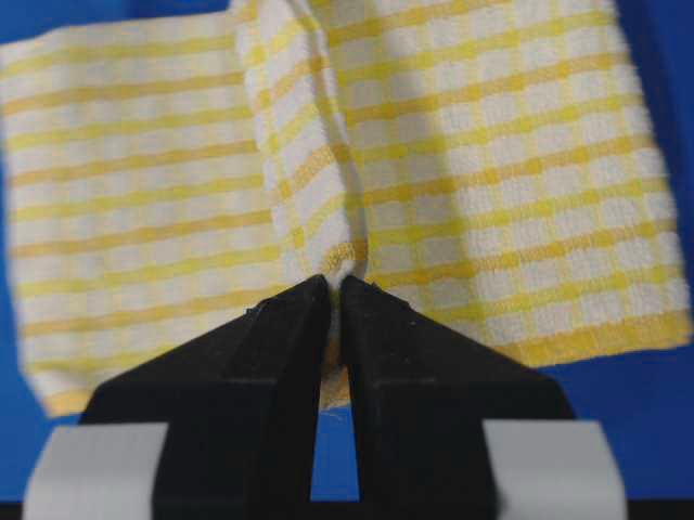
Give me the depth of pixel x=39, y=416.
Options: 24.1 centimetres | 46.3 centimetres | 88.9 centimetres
24.1 centimetres
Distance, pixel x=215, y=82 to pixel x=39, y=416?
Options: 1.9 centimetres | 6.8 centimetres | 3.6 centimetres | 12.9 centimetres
12.9 centimetres
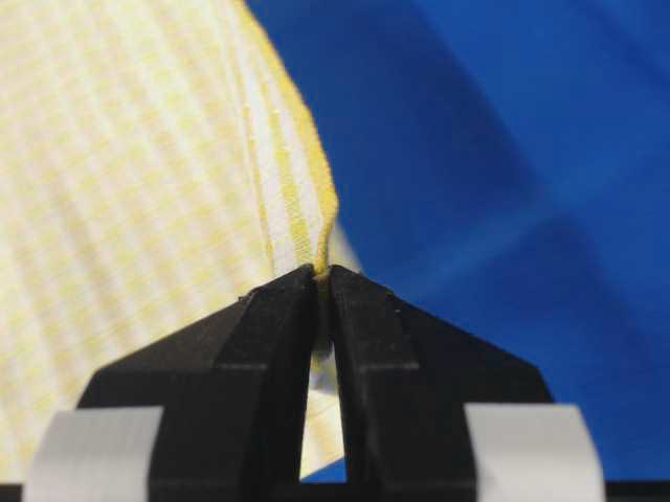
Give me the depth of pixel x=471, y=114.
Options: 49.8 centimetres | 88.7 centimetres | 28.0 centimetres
28.0 centimetres
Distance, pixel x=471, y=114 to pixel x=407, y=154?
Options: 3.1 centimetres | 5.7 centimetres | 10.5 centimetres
3.1 centimetres
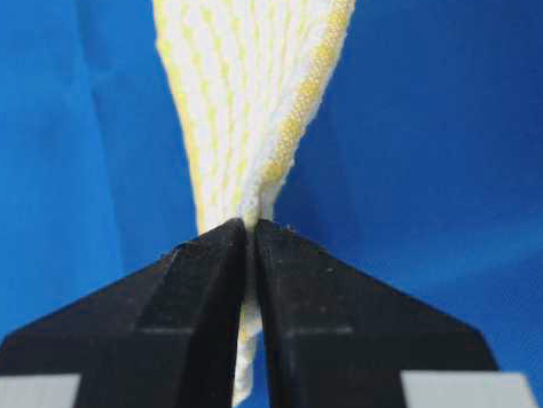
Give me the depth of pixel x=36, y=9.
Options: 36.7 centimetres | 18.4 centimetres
36.7 centimetres
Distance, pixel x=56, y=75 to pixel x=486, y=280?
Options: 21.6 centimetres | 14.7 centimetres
21.6 centimetres
